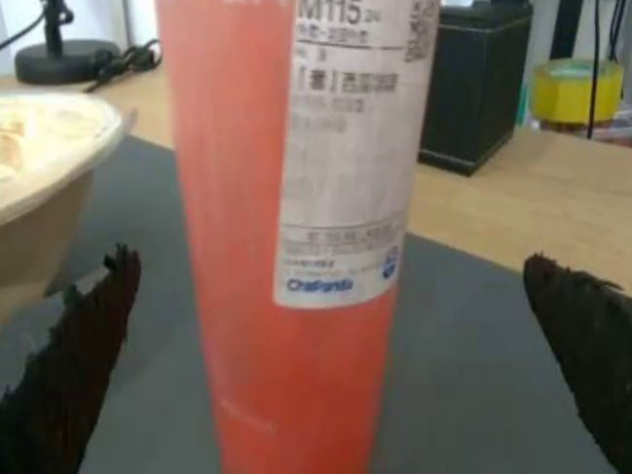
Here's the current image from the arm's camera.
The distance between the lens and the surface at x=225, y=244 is 11 centimetres.
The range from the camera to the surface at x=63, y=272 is 26 centimetres.
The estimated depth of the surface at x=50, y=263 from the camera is 22 centimetres.
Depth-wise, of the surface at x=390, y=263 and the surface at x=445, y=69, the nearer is the surface at x=390, y=263.
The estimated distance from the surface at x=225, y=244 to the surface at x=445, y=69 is 30 centimetres.
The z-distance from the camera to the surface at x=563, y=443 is 17 centimetres.
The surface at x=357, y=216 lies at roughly 11 centimetres from the camera.
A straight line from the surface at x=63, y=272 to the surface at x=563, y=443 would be 25 centimetres long.
